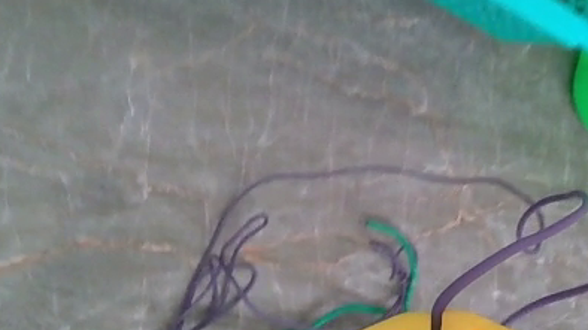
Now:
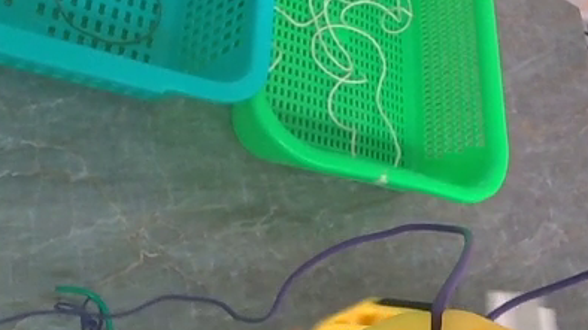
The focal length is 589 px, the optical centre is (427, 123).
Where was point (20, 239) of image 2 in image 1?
[356, 168]
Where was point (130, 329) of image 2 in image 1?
[435, 294]
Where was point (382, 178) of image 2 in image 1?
out of view
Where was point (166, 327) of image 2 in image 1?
[467, 302]
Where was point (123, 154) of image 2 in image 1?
[462, 96]
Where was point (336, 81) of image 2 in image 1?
out of view
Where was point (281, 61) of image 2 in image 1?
out of view
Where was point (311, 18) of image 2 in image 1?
out of view
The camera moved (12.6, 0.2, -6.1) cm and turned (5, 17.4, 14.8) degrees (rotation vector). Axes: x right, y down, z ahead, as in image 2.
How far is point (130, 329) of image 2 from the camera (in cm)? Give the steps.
Same point in image 1: (435, 294)
Lens distortion: small
Corrected for the turn = (435, 294) rotated by (-5, -17.4, -14.8) degrees = (305, 373)
Parallax in x = 305 - 130 = 175 px
Pixels from centre = 305 - 427 = -122 px
Depth = (focal length · move right - pixels from centre · move ahead) / parallax = (589 · 12.6 - (-122) · (-6.1)) / 175 = (7421.4 - 744.2) / 175 = 6677.2 / 175 = 38.2 cm
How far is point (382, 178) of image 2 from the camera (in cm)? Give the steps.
Same point in image 1: out of view, so can't triangulate
Estimated depth ≈ 43.2 cm
